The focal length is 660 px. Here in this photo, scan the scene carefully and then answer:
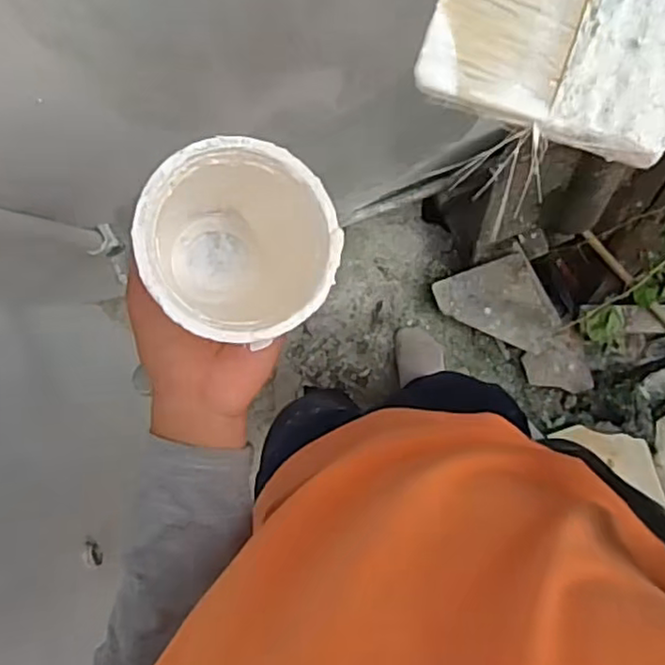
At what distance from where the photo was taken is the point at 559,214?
130.7 cm

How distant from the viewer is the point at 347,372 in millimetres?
1414

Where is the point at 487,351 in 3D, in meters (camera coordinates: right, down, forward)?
(0.333, 0.042, 1.418)

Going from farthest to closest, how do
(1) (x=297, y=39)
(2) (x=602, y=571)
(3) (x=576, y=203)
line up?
(3) (x=576, y=203)
(1) (x=297, y=39)
(2) (x=602, y=571)

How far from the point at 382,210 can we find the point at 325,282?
1050 millimetres

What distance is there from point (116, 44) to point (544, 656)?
1.228 ft

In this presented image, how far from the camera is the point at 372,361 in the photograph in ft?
4.62

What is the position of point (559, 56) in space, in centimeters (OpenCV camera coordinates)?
(7.7, -9.3, 22.3)

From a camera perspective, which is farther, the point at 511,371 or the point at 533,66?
the point at 511,371

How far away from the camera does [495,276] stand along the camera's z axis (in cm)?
131.5

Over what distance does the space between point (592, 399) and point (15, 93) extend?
4.250 feet

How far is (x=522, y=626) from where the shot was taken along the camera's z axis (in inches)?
9.63

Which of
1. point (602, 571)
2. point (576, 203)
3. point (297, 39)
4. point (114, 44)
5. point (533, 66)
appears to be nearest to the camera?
point (533, 66)

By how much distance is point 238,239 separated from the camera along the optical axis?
0.40 metres

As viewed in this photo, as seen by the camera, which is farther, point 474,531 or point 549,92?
point 474,531

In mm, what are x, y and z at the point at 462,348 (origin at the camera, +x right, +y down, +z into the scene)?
(278, 35, 1408)

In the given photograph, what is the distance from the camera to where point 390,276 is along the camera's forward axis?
1.39 metres

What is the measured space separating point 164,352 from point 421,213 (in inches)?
43.35

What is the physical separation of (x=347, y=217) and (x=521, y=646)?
1.16 metres

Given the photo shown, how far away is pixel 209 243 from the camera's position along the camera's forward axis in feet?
1.31

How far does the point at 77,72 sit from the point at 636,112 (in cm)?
31.7

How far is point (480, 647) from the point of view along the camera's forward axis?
9.29 inches

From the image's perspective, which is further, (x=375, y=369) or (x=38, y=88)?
(x=375, y=369)
